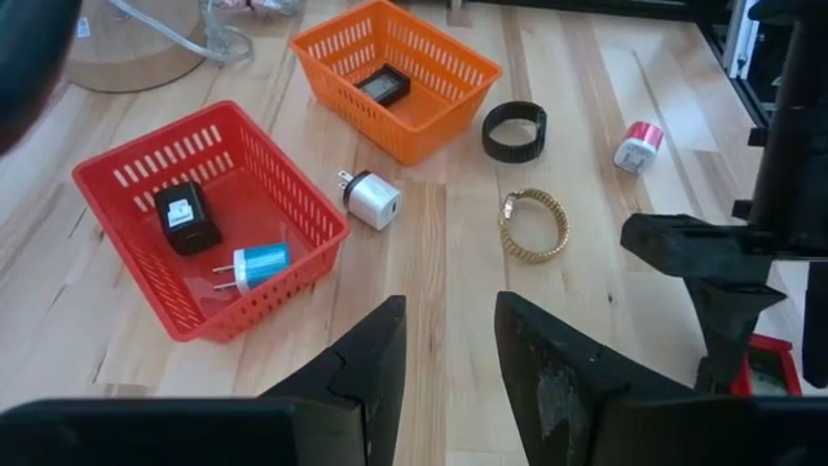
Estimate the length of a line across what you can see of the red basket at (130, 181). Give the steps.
True size: about 11.4 cm
Opposite edges: (127, 269), (295, 165)
Size in pixels = sqrt((295 - 127)^2 + (269 - 165)^2) = 198 px
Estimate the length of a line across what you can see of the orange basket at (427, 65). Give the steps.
True size: about 16.1 cm
Opposite edges: (311, 28), (468, 126)
Size in pixels = sqrt((468 - 311)^2 + (126 - 28)^2) = 185 px
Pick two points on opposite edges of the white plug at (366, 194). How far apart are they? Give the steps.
True size: about 3.5 cm
Opposite edges: (353, 215), (379, 176)
Size in pixels = sqrt((379 - 353)^2 + (215 - 176)^2) = 47 px
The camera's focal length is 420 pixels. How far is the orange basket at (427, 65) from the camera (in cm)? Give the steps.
Depth = focal length * true size / size in pixels = 420 * 16.1 / 185 = 36.6 cm
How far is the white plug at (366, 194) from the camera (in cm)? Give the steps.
Depth = focal length * true size / size in pixels = 420 * 3.5 / 47 = 31.3 cm
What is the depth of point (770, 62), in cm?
55.2
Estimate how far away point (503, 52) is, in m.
0.46
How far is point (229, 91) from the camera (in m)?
0.40
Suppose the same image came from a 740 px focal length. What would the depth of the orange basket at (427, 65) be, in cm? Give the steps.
Depth = focal length * true size / size in pixels = 740 * 16.1 / 185 = 64.4 cm
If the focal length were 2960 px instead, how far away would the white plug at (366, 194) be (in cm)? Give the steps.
Depth = focal length * true size / size in pixels = 2960 * 3.5 / 47 = 220.4 cm
